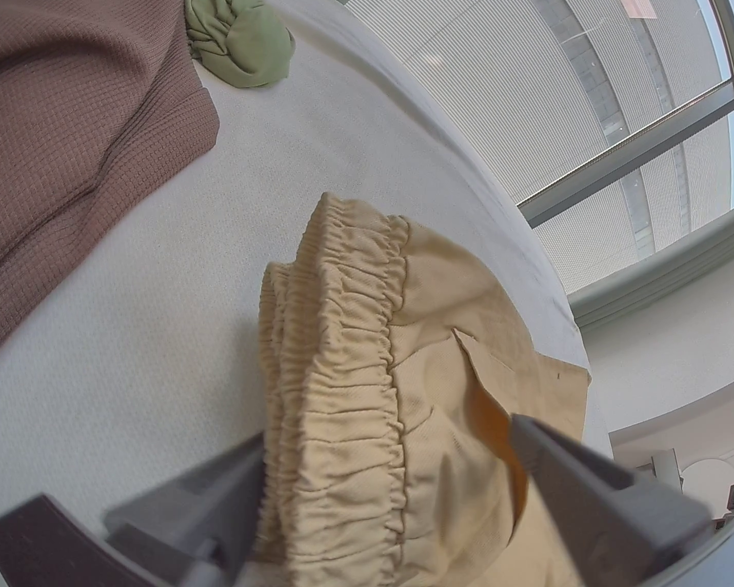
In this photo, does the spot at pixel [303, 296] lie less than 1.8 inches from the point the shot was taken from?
no

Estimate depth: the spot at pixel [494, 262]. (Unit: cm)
34.5 centimeters

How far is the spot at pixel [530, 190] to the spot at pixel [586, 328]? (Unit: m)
1.113 meters

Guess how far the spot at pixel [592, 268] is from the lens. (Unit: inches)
50.9 inches

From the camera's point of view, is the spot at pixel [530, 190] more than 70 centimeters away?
yes

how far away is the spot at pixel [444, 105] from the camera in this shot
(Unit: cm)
96.1 centimeters

